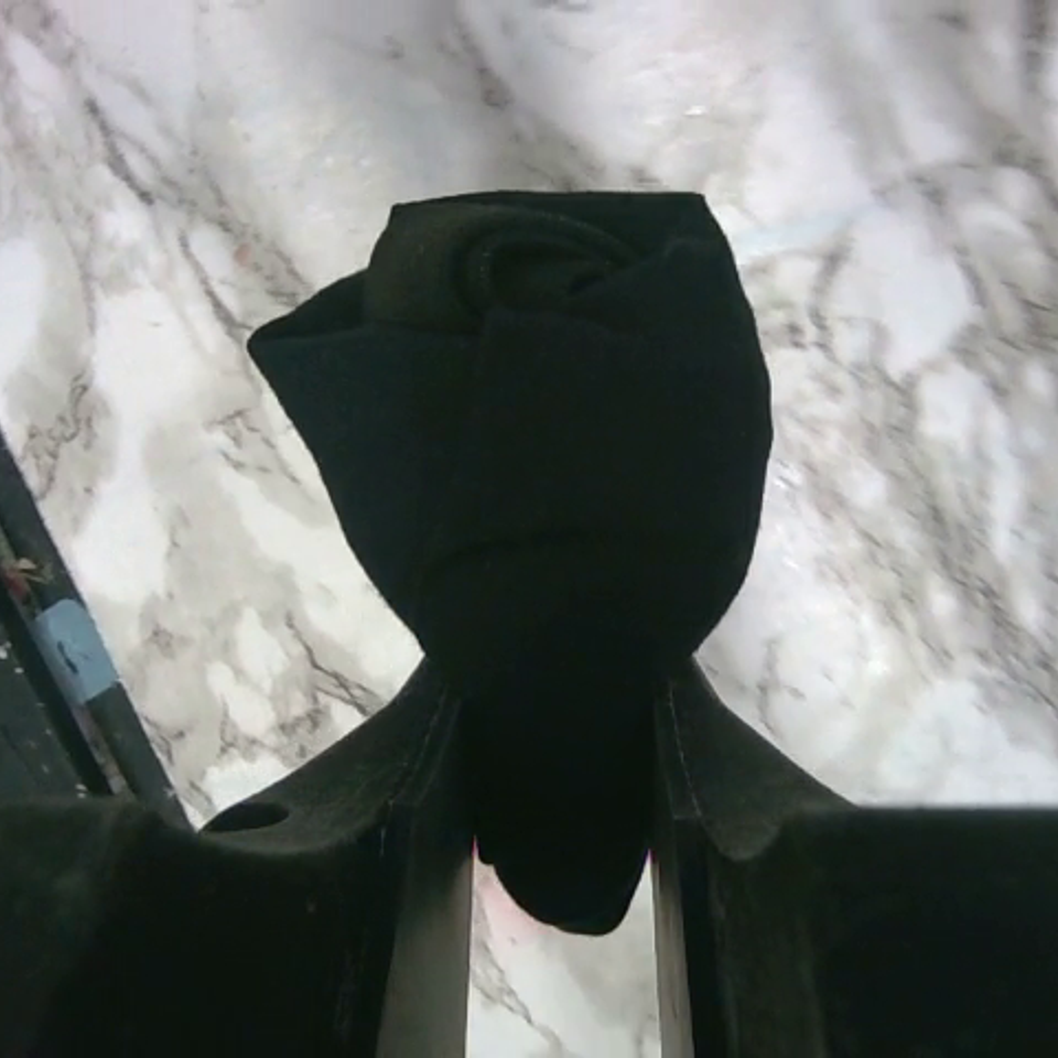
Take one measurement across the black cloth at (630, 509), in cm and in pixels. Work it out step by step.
Real size ~ 5.3 cm
Edges: (400, 615), (768, 446)
Size in pixels = sqrt((768 - 400)**2 + (615 - 446)**2) = 405 px
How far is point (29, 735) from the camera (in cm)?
27.9
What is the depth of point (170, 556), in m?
0.260
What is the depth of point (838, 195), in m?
0.225
